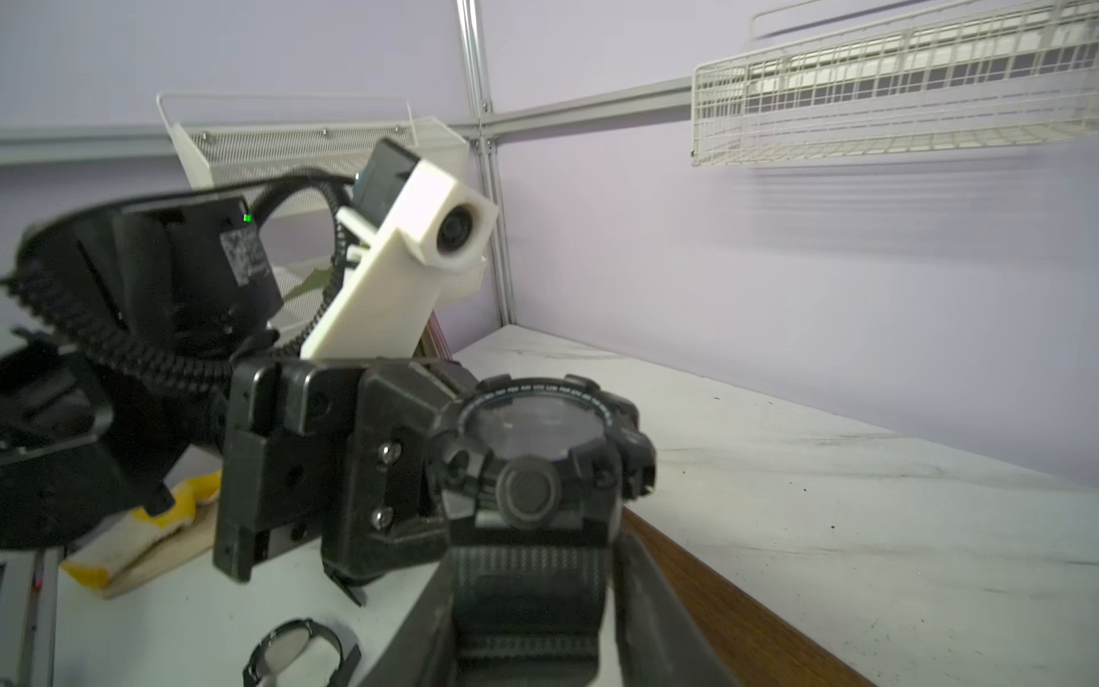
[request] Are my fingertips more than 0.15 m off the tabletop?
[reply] yes
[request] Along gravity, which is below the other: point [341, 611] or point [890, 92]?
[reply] point [341, 611]
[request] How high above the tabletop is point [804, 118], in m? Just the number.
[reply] 0.336
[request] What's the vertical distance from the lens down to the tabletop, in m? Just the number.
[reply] 0.334
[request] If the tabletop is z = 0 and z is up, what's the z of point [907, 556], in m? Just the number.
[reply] 0.000
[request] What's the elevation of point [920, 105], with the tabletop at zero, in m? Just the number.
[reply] 0.336
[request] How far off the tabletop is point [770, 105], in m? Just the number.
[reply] 0.352
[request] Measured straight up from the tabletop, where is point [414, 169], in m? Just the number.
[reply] 0.332
